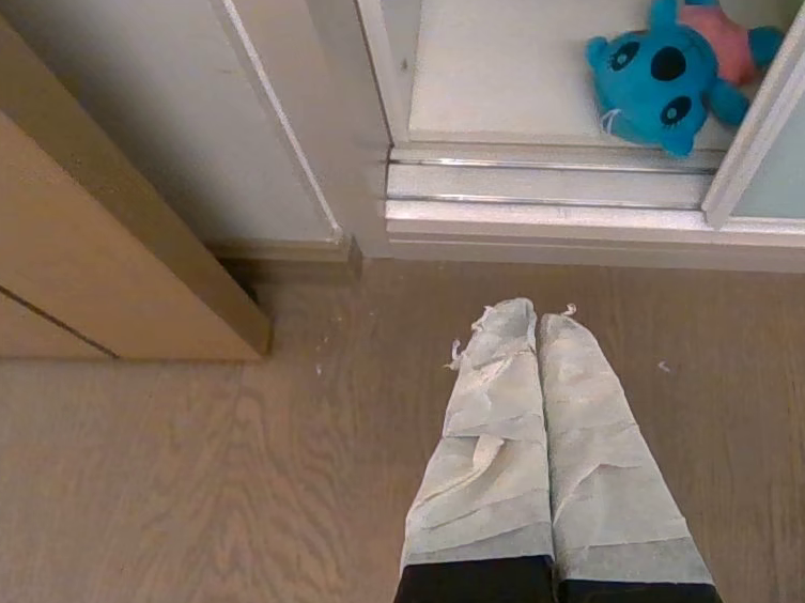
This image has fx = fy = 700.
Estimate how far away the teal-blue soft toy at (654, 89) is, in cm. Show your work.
True size ≈ 17.0 cm
Endpoints: (602, 128), (740, 26)
Size in the image = √((740 − 602)² + (128 − 26)²) = 172 px
Depth = focal length × true size / size in the image = 700 × 17.0 / 172 = 69.2 cm
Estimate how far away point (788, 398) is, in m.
0.716
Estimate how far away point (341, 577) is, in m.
0.676
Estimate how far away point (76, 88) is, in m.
0.489
